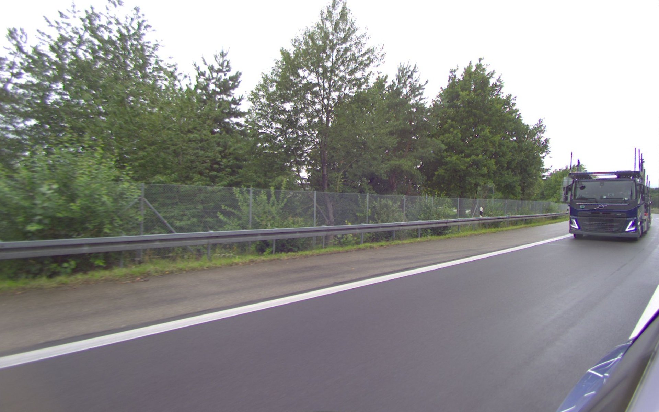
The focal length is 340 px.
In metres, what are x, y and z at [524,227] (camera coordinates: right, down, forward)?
(13.25, 1.60, 22.63)

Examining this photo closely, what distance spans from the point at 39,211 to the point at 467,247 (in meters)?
11.8

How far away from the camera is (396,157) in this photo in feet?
71.4

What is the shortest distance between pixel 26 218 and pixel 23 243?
0.75 meters

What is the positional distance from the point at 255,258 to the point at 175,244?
77.9 inches

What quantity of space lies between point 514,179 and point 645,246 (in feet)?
65.1

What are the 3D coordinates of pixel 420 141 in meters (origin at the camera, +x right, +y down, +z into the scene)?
(5.79, -3.54, 20.63)

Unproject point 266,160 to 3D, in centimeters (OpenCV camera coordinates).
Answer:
(-308, -211, 1793)

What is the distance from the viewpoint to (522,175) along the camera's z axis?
33.5m

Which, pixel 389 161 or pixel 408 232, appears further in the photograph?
pixel 389 161

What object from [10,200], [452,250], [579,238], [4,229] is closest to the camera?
[10,200]

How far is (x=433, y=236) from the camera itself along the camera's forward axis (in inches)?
591

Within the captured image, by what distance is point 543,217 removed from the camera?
98.9 ft

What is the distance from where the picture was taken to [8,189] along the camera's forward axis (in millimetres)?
6026

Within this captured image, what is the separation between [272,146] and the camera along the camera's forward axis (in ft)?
58.8

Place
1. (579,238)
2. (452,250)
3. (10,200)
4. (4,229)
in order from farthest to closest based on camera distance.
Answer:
(579,238) > (452,250) > (4,229) > (10,200)

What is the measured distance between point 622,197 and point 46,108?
1012 inches

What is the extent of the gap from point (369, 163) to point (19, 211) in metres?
14.0

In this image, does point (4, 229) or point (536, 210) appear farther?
point (536, 210)

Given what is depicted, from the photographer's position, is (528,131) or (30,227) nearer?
(30,227)

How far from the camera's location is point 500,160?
27757mm

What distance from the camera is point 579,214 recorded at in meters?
15.6

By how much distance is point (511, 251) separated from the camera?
11.3 m
